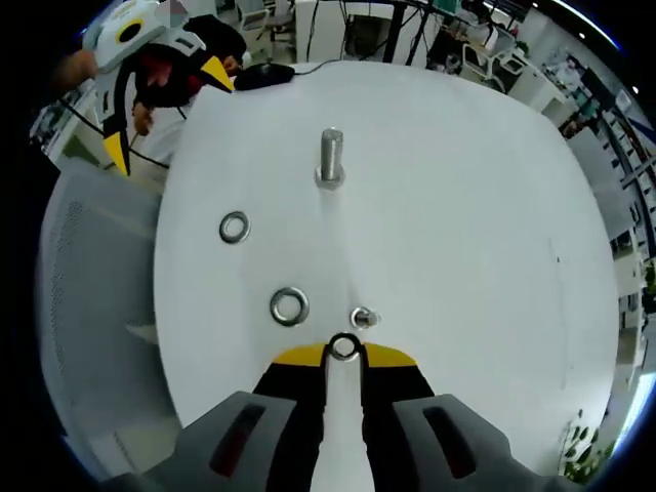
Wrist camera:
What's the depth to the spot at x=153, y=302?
7.3 inches
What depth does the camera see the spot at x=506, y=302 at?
7.8 inches
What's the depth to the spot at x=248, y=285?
7.6 inches
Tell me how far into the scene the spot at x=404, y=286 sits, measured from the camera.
7.9 inches
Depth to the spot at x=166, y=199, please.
8.5 inches
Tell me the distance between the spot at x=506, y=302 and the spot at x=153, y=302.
16.8 inches
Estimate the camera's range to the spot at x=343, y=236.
8.4 inches
